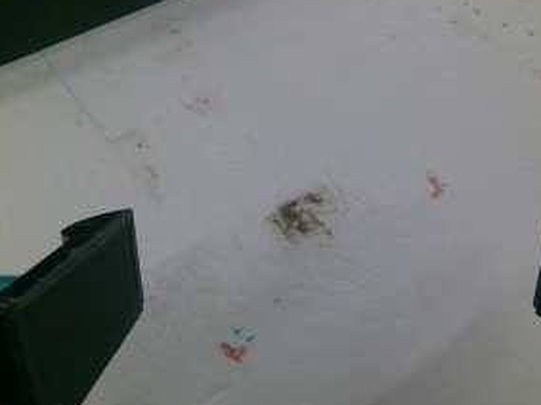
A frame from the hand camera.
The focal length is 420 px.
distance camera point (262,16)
0.225 m
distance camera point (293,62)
0.204 m
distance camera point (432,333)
0.133 m
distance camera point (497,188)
0.161 m
